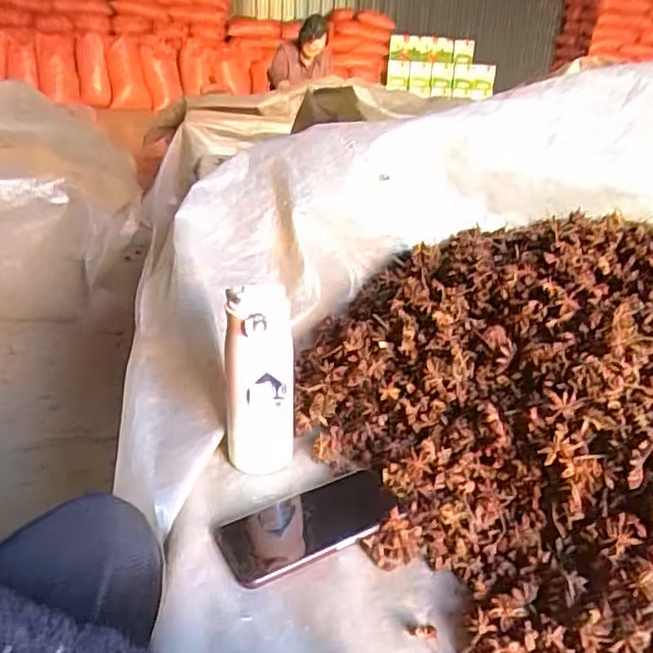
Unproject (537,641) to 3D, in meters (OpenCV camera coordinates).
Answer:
(0.153, 0.229, 0.458)

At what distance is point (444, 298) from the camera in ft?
2.51

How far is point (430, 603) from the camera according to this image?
517 millimetres

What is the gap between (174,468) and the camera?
62.9cm

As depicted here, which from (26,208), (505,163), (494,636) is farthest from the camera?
(26,208)

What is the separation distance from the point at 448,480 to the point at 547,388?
0.13 meters

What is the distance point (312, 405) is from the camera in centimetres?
75.1

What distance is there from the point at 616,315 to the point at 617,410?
0.12 metres

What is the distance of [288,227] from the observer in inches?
35.67

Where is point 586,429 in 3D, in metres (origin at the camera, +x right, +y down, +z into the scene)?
(0.227, 0.090, 0.553)

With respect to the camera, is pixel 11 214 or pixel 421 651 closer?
pixel 421 651

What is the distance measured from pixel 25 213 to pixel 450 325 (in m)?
1.74

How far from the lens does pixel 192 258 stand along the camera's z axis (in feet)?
2.84

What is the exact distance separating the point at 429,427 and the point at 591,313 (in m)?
0.20

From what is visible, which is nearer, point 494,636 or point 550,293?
point 494,636

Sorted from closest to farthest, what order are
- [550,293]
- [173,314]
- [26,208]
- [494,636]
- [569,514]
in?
[494,636] → [569,514] → [550,293] → [173,314] → [26,208]

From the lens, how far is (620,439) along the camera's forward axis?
21.27 inches

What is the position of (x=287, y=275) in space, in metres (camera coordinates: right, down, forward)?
(-0.055, -0.072, 0.904)

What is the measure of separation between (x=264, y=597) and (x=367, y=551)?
0.10 meters

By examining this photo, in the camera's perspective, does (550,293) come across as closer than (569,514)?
No

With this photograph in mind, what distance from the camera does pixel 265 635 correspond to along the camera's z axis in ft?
1.56

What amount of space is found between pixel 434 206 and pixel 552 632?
63.9 cm

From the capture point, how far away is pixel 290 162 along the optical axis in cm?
91.1
